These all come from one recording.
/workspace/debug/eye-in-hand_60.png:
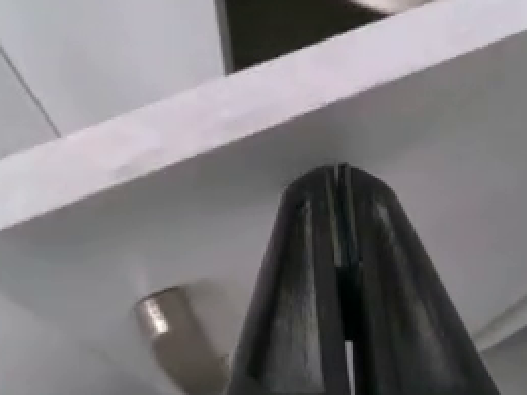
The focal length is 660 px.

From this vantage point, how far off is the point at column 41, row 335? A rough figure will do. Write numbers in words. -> Nine hundred forty-two millimetres
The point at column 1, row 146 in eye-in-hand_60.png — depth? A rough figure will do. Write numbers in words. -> One thousand twenty-six millimetres
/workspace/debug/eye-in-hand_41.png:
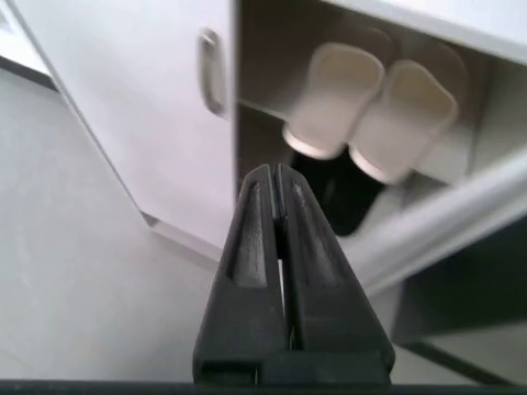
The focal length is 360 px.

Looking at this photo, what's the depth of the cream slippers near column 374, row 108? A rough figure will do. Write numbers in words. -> Four hundred forty millimetres
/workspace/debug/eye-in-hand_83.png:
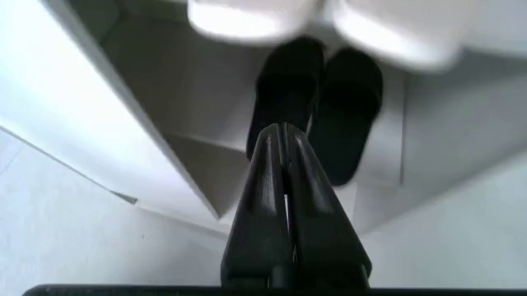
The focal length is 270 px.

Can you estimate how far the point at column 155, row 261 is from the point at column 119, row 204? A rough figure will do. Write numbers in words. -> One hundred seventy-one millimetres
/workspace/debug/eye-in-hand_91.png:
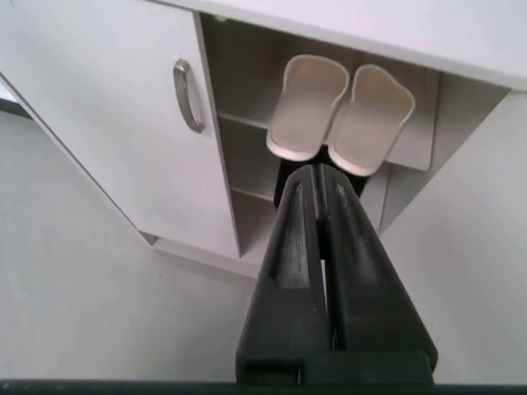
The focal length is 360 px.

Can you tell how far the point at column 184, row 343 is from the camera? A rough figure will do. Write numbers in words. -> Nine hundred ninety-six millimetres
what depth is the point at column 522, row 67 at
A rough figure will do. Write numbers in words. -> Two hundred forty-four millimetres
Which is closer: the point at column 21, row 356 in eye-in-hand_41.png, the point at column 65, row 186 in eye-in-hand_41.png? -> The point at column 21, row 356 in eye-in-hand_41.png
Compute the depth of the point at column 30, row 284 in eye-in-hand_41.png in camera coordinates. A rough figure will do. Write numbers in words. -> Nine hundred eighty-three millimetres
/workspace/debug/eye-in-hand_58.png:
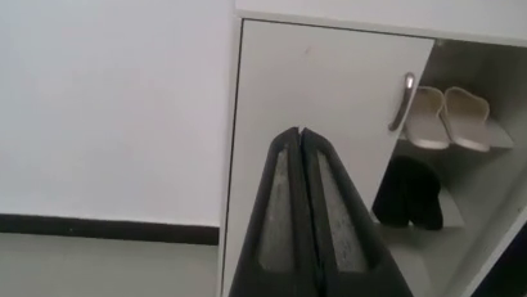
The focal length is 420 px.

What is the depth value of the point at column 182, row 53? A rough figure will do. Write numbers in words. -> Seven hundred seventy-one millimetres
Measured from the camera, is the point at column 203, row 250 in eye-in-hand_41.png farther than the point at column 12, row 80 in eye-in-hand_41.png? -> No
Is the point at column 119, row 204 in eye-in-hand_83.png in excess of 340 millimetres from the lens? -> Yes
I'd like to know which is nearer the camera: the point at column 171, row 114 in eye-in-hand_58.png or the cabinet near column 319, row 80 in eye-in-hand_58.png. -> The cabinet near column 319, row 80 in eye-in-hand_58.png
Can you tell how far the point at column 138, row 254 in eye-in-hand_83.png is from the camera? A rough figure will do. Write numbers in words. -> Six hundred nineteen millimetres
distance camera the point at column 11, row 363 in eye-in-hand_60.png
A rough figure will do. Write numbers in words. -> Nine hundred forty-three millimetres
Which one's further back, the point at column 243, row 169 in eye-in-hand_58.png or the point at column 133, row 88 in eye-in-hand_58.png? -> The point at column 133, row 88 in eye-in-hand_58.png
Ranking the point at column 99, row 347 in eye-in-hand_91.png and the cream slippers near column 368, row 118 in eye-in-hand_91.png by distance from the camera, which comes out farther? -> The point at column 99, row 347 in eye-in-hand_91.png
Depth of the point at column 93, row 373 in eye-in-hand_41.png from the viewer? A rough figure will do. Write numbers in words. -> Nine hundred two millimetres
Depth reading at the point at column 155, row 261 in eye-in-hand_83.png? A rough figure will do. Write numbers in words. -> Six hundred ten millimetres
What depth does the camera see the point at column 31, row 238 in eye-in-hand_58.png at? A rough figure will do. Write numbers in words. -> One thousand twenty-two millimetres
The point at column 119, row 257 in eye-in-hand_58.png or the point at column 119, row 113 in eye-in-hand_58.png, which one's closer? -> The point at column 119, row 113 in eye-in-hand_58.png
